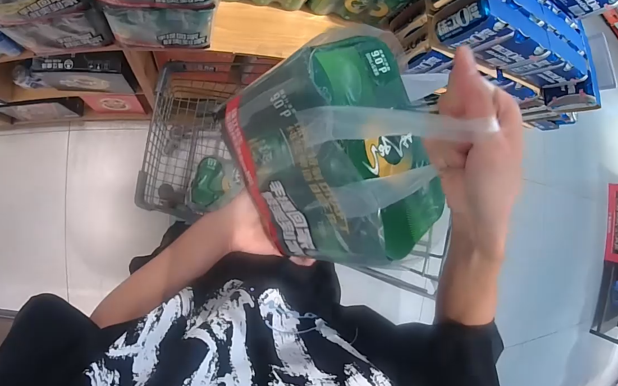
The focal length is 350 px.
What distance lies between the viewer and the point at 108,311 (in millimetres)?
332

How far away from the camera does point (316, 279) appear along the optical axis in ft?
1.846

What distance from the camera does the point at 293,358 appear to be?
0.297 meters

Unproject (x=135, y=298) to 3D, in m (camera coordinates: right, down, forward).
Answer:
(-0.196, 0.119, 0.343)

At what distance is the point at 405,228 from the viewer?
0.293 meters

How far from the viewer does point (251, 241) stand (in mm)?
404

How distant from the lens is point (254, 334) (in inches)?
12.00

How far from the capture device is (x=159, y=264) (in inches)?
14.27

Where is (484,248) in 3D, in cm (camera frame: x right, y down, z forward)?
(14.4, 3.9, 25.0)

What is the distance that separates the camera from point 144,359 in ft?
0.766

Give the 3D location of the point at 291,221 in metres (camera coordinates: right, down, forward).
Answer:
(-0.018, 0.029, 0.351)

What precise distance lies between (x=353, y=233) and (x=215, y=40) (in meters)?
0.561

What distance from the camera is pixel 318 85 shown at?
24.6 centimetres
